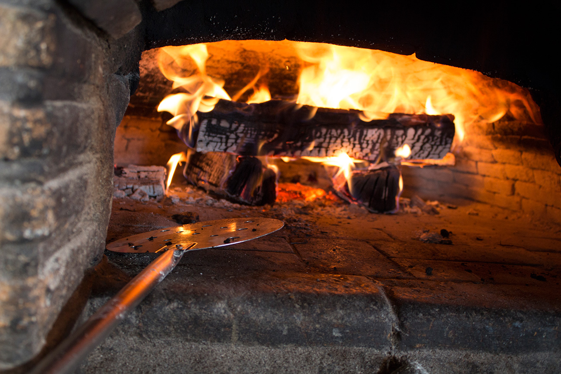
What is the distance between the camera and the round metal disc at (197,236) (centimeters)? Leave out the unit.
44.0
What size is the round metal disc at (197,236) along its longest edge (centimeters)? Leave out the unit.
18.2
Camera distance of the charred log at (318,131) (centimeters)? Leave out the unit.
72.2
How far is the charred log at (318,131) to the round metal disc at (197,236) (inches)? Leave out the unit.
13.7
